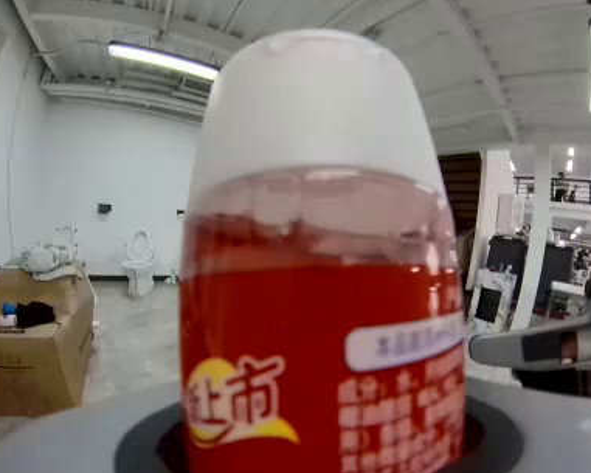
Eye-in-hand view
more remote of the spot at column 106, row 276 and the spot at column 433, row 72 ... The spot at column 106, row 276
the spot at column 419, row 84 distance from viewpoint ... 2.23m
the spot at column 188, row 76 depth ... 2.46m
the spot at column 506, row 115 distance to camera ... 1.97m
